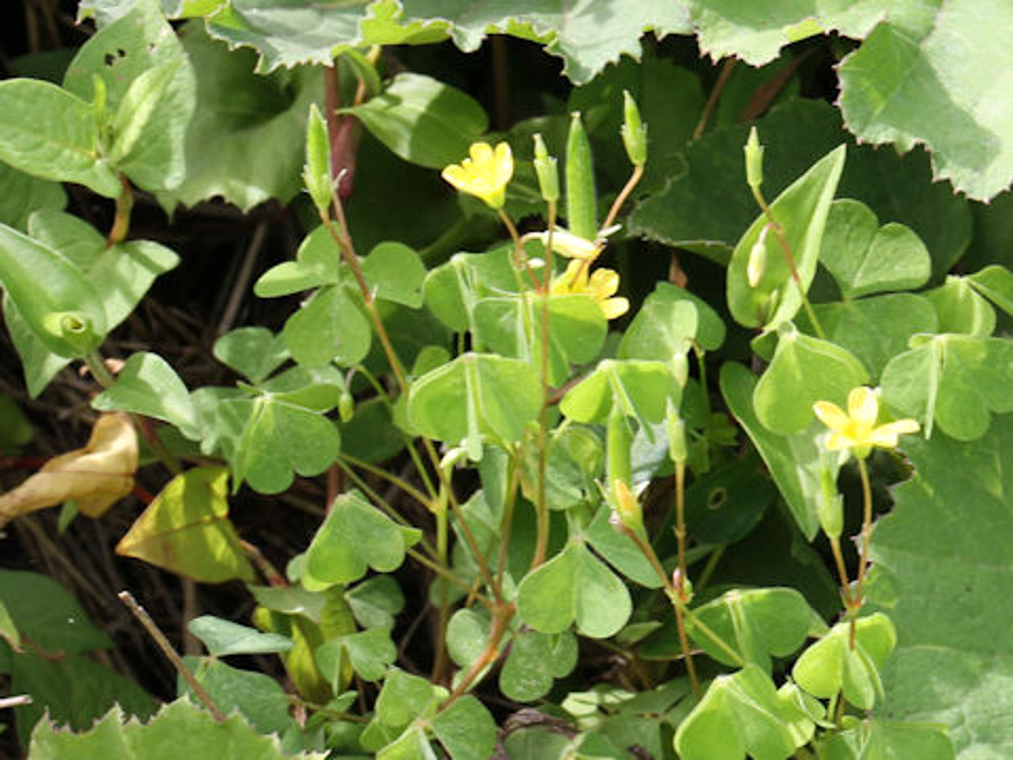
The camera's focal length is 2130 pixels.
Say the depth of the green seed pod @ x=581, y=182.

about 26 centimetres

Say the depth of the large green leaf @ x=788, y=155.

about 30 centimetres

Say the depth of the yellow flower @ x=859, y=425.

about 23 centimetres

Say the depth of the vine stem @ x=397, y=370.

about 26 centimetres

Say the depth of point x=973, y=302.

about 26 centimetres

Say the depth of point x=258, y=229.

about 34 centimetres

